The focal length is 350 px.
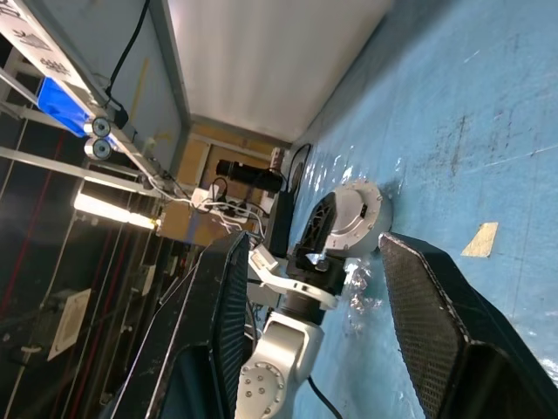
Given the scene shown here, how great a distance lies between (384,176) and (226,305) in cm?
40.9

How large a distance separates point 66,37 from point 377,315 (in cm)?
44.1

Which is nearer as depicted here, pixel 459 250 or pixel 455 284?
pixel 455 284

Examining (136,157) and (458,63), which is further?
(136,157)

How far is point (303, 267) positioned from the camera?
376mm

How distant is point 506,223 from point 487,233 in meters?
0.016

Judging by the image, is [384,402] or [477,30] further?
[477,30]

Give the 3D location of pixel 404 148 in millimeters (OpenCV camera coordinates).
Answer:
(155, -73, 412)

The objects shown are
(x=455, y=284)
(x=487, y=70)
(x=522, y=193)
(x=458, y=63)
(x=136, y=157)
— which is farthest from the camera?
(x=136, y=157)

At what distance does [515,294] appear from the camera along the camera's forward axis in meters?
0.200

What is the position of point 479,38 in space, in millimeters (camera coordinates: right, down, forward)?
(196, -164, 328)

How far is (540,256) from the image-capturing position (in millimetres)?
193

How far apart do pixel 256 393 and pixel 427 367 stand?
10.32 inches

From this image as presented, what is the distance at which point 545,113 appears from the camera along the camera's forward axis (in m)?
0.223

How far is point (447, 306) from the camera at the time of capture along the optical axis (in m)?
0.067

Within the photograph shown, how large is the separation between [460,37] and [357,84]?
1.149ft

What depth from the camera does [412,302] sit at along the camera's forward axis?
3.22 inches

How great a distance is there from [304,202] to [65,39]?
0.611 m

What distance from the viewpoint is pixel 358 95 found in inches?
26.53

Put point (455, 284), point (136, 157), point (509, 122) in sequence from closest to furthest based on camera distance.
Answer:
point (455, 284) → point (509, 122) → point (136, 157)

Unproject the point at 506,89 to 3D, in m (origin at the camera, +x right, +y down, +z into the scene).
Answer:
(0.181, -0.094, 0.268)

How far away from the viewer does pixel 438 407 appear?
0.222ft

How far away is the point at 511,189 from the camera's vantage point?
23.0 cm
